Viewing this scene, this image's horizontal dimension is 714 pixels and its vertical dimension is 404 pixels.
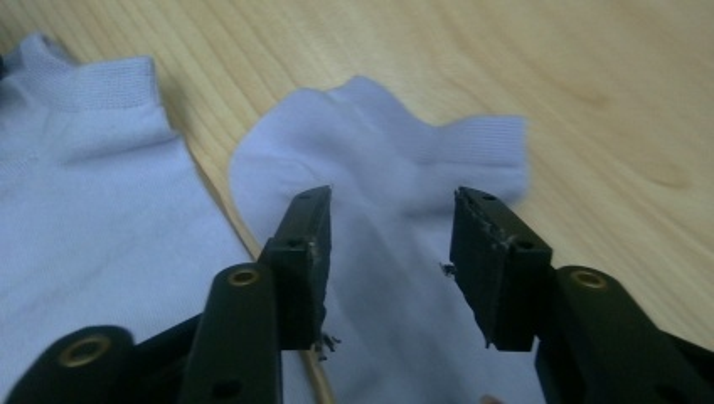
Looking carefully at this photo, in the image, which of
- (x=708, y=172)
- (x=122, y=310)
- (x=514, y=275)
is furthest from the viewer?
(x=708, y=172)

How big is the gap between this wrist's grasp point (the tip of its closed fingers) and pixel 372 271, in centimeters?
1.9

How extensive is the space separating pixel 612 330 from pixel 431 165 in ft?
0.268

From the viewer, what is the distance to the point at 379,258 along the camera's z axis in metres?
0.125

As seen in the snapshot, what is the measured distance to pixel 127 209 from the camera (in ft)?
0.406

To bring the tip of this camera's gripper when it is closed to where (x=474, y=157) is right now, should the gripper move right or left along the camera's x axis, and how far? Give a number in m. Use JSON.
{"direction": "right", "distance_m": 0.035}

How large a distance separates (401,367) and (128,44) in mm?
157

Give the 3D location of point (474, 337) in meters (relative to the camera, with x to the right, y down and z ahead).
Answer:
(0.039, 0.044, 0.119)

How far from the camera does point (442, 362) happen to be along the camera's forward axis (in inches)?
4.60

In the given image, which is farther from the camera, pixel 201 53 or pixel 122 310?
pixel 201 53

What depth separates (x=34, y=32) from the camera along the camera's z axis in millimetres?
140

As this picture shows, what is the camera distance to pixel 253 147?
0.419 feet

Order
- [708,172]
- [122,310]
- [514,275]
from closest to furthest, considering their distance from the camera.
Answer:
[514,275], [122,310], [708,172]

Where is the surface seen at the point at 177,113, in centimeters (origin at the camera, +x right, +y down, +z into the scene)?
(-6.6, -3.3, 13.6)

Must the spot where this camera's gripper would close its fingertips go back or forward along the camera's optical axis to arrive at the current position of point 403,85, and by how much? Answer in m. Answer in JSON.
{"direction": "forward", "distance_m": 0.031}

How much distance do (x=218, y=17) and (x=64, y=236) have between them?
100mm

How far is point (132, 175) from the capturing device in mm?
127

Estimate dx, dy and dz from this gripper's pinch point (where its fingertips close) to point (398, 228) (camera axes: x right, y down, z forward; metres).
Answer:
(0.005, 0.000, 0.010)

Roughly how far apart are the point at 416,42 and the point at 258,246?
102 millimetres

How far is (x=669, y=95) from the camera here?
14.8 cm

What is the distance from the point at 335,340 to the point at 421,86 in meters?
0.099

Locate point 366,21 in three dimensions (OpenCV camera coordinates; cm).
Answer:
(0.4, -7.5, 15.1)

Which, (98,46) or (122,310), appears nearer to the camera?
(122,310)

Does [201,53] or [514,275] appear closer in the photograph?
[514,275]

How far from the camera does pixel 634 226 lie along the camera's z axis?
0.132 meters

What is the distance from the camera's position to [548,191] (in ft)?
0.441

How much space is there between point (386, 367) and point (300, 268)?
6.5 cm
